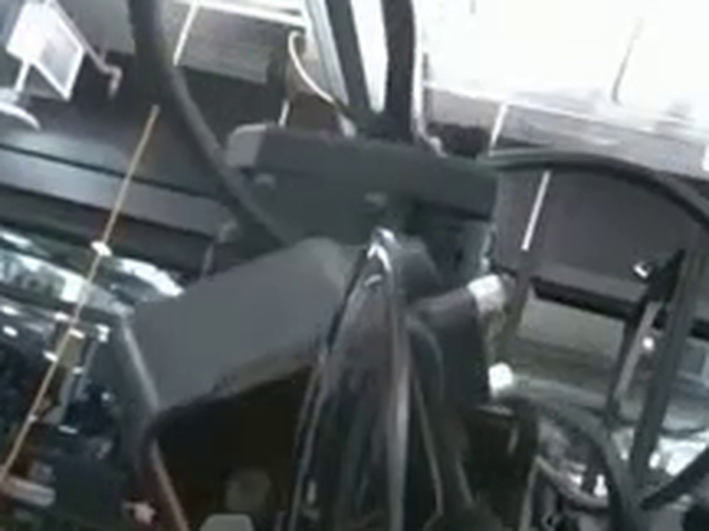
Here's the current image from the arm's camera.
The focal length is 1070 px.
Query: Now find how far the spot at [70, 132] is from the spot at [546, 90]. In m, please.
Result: 2.25
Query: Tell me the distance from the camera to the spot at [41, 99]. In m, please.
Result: 5.27
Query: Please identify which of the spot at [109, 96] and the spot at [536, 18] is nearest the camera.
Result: spot at [536, 18]
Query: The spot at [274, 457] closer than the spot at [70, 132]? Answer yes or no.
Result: Yes
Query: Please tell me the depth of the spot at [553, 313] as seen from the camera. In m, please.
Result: 5.06
